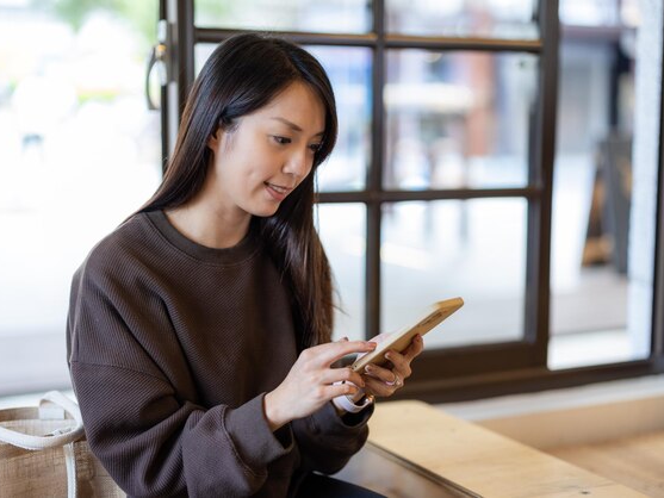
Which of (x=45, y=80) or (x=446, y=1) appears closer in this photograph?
(x=45, y=80)

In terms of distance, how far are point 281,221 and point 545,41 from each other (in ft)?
3.79

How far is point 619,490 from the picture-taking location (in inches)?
59.6

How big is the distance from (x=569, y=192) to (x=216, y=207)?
6913 millimetres

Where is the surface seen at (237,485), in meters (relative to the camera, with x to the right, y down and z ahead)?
(-0.12, 0.30, 1.18)

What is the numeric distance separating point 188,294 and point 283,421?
262 millimetres

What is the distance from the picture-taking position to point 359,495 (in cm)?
147

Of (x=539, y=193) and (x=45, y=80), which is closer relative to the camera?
(x=539, y=193)

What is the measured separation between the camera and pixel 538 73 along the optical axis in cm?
239

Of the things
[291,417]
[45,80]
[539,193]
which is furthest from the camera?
[45,80]

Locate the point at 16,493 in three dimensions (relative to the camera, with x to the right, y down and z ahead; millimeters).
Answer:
(-436, 338, 1306)

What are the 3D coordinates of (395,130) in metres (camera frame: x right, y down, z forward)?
(0.43, -0.81, 6.46)

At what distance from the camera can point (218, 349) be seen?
53.5 inches

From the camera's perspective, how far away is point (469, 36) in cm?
231

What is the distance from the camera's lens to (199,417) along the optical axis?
1.23 meters

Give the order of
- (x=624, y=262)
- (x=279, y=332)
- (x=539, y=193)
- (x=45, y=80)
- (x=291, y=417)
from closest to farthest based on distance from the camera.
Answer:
(x=291, y=417)
(x=279, y=332)
(x=539, y=193)
(x=45, y=80)
(x=624, y=262)

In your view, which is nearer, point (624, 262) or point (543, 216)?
point (543, 216)

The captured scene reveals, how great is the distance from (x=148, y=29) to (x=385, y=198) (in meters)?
3.48

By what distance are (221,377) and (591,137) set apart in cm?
759

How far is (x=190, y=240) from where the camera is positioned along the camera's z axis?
1375mm

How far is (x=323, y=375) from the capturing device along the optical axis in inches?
45.9

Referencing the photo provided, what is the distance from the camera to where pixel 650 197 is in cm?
262

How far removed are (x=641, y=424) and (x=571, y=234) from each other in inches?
176
